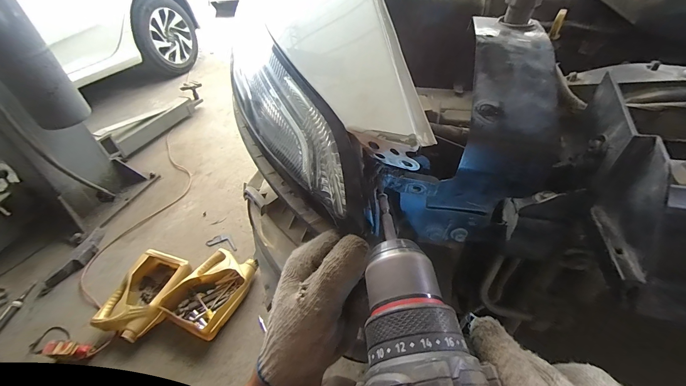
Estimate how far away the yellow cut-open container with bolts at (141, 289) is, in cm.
108.0
